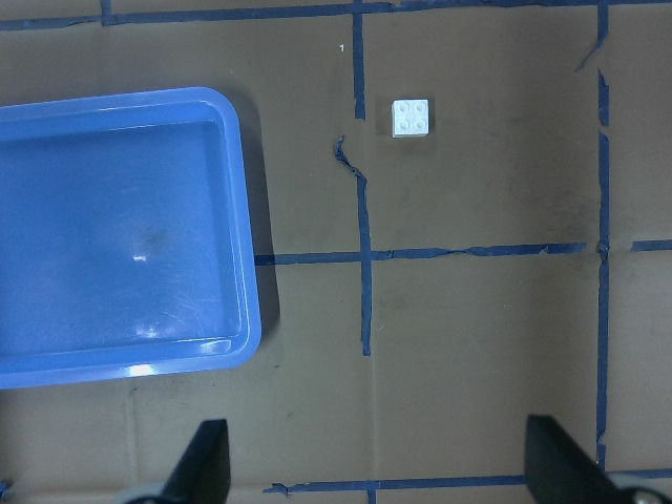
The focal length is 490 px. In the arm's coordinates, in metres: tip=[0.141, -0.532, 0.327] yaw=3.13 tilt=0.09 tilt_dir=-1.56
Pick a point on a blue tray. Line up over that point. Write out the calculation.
Blue tray: pixel (127, 259)
Going straight down, the gripper lands at: (352, 304)
Offset right in the picture ≈ -0.223 m
Offset up in the picture ≈ 0.050 m
Picture right, in the arm's axes = (cos(yaw), sin(yaw)) = (cos(3.13), sin(3.13)) = (-1.000, 0.012)
Picture up, in the arm's axes = (-sin(yaw), cos(yaw)) = (-0.012, -1.000)
Move = offset right · picture right + offset up · picture up = -0.223 · (-1.000, 0.012) + 0.050 · (-0.012, -1.000) = (0.222, -0.053) m
Goal = tip + move = (0.141, -0.532) + (0.222, -0.053) = (0.363, -0.585) m
Distance to move = √(0.222² + (-0.053)²) = 0.228 m
Lined up before the move (within 0.02 m)? 0.228 ≥ 0.02, so no
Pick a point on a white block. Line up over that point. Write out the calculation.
White block: pixel (410, 112)
Going straight down, the gripper lands at: (352, 304)
Offset right in the picture ≈ 0.058 m
Offset up in the picture ≈ 0.182 m
Picture right, in the arm's axes = (cos(yaw), sin(yaw)) = (cos(3.13), sin(3.13)) = (-1.000, 0.012)
Picture up, in the arm's axes = (-sin(yaw), cos(yaw)) = (-0.012, -1.000)
Move = offset right · picture right + offset up · picture up = 0.058 · (-1.000, 0.012) + 0.182 · (-0.012, -1.000) = (-0.060, -0.181) m
Goal = tip + move = (0.141, -0.532) + (-0.060, -0.181) = (0.081, -0.713) m
Distance to move = √((-0.060)² + (-0.181)²) = 0.191 m
Lined up before the move (within 0.02 m)? 0.191 ≥ 0.02, so no
